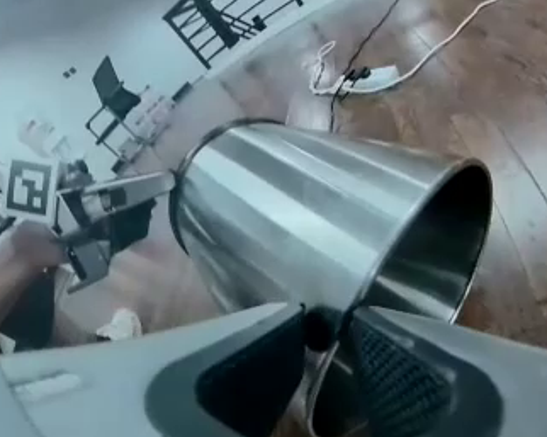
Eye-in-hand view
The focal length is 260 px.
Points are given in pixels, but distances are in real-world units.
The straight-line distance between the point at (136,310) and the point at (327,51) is 124 centimetres.
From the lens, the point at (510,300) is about 21 centimetres away.
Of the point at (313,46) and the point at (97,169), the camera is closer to the point at (313,46).
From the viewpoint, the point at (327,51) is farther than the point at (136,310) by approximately 26 centimetres.
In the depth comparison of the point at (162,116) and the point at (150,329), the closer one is the point at (150,329).
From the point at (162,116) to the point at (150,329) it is 365 centimetres.
